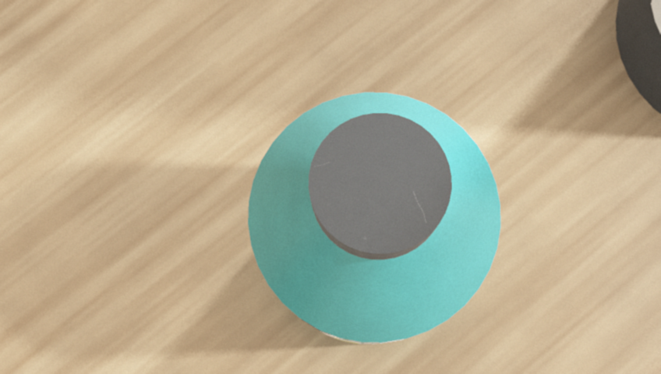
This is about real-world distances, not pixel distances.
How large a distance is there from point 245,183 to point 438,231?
14.7 centimetres

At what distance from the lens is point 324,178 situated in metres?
0.19

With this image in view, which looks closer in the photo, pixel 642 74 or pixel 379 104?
pixel 379 104

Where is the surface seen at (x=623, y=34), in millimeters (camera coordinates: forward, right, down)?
(340, 110, -57)

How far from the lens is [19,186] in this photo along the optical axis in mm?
343

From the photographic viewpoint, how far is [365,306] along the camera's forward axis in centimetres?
21.6

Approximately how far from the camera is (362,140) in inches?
7.47

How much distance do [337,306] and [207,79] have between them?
0.16 m

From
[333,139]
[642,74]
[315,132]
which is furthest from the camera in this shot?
[642,74]

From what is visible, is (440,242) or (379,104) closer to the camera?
(440,242)

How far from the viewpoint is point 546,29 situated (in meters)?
0.35

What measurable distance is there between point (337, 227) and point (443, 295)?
47mm

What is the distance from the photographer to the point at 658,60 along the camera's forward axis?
317 millimetres

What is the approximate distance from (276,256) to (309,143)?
0.096 feet

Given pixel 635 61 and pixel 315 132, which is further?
pixel 635 61

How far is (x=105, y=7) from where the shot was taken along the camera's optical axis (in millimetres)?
355

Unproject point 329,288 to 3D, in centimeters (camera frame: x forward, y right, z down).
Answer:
(21.5, 0.0, 2.4)

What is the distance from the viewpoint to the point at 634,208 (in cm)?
33.7

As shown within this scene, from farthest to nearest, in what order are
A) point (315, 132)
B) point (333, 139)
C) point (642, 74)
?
point (642, 74) → point (315, 132) → point (333, 139)

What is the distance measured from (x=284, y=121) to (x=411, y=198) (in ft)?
0.54

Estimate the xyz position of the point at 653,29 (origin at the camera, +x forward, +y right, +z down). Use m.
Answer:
(0.311, 0.111, -0.054)

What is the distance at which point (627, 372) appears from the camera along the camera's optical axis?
326 millimetres

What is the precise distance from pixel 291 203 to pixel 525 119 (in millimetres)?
156
